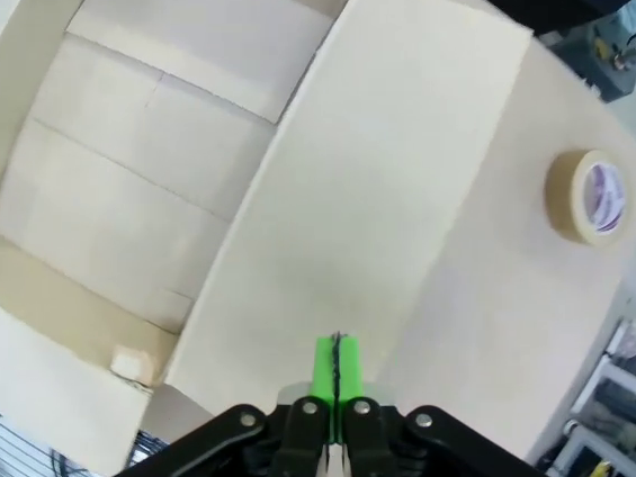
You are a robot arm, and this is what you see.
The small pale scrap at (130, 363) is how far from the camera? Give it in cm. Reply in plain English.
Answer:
The depth is 25.9cm.
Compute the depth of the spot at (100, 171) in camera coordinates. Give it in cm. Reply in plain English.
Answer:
Around 33.9cm.
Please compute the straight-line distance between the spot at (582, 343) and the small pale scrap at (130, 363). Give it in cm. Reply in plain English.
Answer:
The distance is about 51.4cm.
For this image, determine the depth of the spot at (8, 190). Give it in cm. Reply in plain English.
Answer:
I'd say 32.6cm.
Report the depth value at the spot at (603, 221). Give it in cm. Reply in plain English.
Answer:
39.1cm or so.
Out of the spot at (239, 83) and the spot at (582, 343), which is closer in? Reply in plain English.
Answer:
That's the spot at (239, 83).
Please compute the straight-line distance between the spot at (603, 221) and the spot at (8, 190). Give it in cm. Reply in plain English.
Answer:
Approximately 66.0cm.
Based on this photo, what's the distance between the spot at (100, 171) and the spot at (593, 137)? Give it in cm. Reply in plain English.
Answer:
Roughly 55.4cm.
